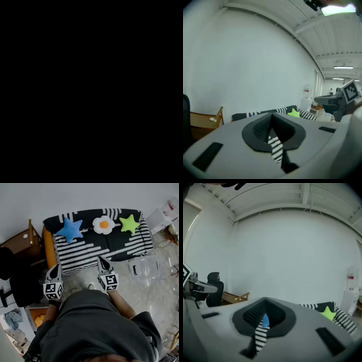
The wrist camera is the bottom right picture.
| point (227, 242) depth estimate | 37.2 in |
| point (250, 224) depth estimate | 38.8 in |
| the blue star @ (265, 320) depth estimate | 22.8 in |
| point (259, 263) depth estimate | 35.7 in |
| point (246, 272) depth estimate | 37.5 in |
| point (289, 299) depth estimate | 31.5 in |
